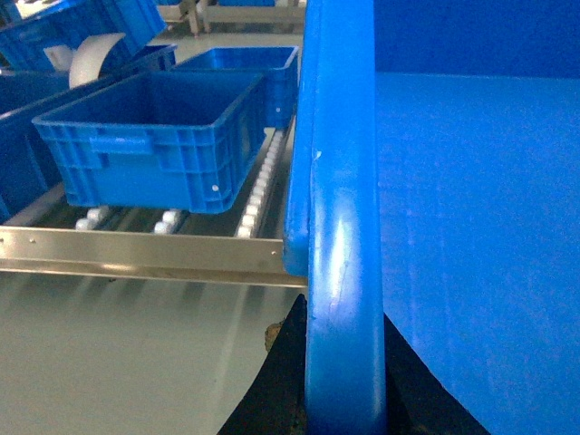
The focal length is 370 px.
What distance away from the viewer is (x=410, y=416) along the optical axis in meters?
0.064

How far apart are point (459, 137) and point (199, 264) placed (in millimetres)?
467

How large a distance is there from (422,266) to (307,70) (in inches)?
6.84

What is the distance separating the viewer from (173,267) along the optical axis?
2.064 ft

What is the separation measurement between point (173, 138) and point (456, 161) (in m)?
0.460

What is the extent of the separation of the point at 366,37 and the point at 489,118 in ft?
0.749

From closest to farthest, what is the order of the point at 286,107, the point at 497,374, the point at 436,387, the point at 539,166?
1. the point at 436,387
2. the point at 497,374
3. the point at 539,166
4. the point at 286,107

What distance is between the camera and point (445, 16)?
0.926ft

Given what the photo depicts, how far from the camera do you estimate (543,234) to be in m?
0.249

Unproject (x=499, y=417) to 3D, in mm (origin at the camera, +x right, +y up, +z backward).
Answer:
(109, -104, -198)

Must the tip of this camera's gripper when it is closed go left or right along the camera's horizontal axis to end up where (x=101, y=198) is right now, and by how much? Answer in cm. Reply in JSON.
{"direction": "left", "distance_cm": 37.6}

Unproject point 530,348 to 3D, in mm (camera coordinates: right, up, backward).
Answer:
(139, -74, -217)

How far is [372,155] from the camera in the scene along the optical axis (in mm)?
82

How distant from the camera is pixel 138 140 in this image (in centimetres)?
58.8

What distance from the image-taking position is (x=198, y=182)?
0.637 metres

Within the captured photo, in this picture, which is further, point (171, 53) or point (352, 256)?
point (171, 53)

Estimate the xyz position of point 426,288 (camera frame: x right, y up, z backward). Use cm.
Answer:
(8.0, -4.0, -23.0)

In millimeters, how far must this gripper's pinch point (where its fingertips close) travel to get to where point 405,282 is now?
144

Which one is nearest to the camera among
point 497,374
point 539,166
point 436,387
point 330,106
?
point 436,387

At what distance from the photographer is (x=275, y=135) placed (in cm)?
102.0

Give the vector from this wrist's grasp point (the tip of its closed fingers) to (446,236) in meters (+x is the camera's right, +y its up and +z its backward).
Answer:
(0.091, 0.016, -0.146)

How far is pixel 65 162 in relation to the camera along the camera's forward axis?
63.6cm

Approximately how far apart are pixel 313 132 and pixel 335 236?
0.027 metres

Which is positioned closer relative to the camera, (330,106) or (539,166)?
(330,106)

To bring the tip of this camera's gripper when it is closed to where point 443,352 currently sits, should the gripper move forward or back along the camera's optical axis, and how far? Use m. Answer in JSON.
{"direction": "forward", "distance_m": 0.112}

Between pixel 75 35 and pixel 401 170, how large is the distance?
1079 millimetres
